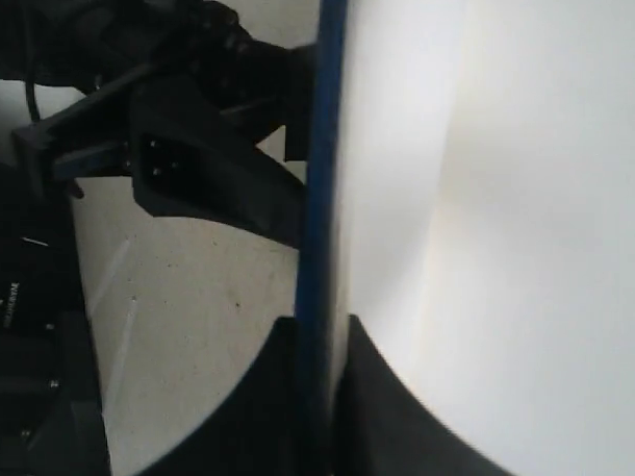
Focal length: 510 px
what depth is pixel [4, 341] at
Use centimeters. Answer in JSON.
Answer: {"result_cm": 53.7}
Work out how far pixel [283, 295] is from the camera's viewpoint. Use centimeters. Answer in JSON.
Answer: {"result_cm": 33.9}
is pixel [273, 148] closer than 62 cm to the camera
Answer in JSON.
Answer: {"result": true}
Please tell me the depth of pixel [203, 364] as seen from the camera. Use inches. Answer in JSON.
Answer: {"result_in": 15.6}
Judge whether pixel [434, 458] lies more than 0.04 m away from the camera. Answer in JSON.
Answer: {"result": true}
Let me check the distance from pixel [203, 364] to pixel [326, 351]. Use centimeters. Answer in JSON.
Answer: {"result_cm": 32.1}
